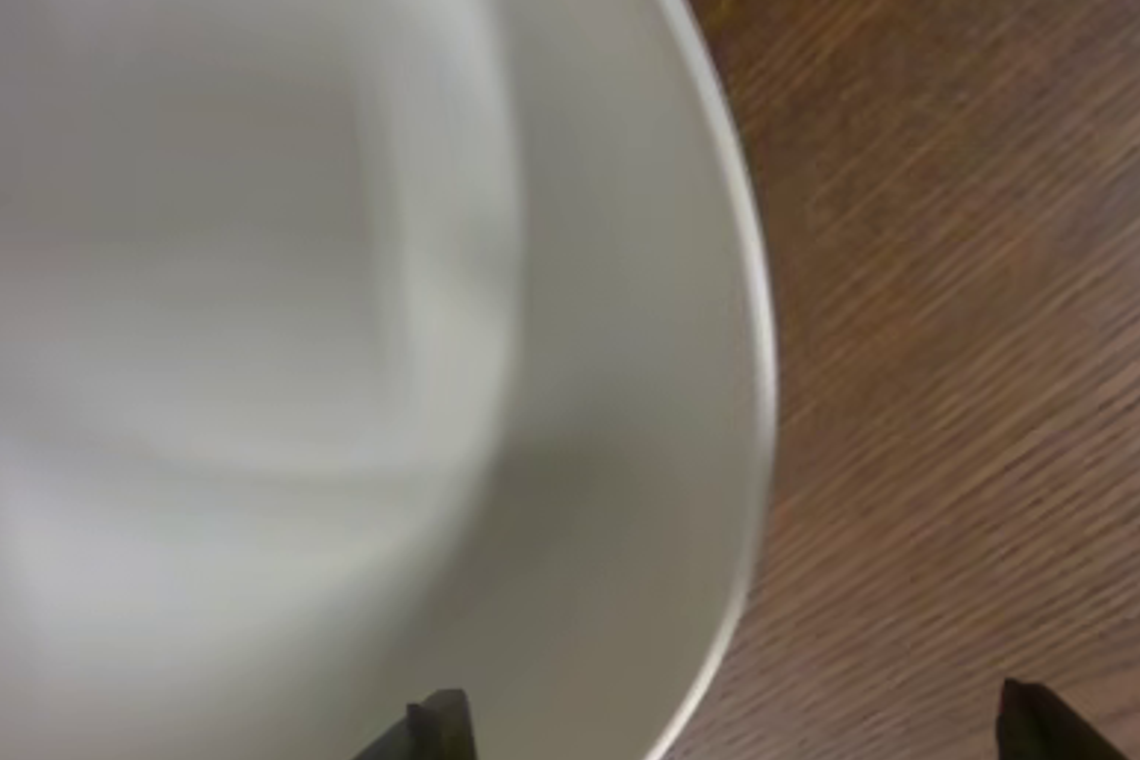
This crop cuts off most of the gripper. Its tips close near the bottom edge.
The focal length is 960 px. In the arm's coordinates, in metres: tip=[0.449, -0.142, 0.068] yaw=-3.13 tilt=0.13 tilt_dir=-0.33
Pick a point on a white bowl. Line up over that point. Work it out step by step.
White bowl: at (281, 331)
Going straight down, the gripper lands at: (768, 435)
Gap right in the picture ≈ -0.086 m
Gap up in the picture ≈ 0.014 m
Picture right, in the arm's axes = (cos(yaw), sin(yaw)) = (cos(-3.13), sin(-3.13)) = (-1.000, -0.012)
Picture up, in the arm's axes = (-sin(yaw), cos(yaw)) = (0.012, -1.000)
Move = gap right × picture right + gap up × picture up = -0.086 × (-1.000, -0.012) + 0.014 × (0.012, -1.000) = (0.086, -0.013) m
New position = tip + move = (0.449, -0.142) + (0.086, -0.013) = (0.535, -0.155) m
Length of the move = √(0.086² + (-0.013)²) = 0.087 m
Lined up before the move (within 0.02 m)? 0.087 ≥ 0.02, so no
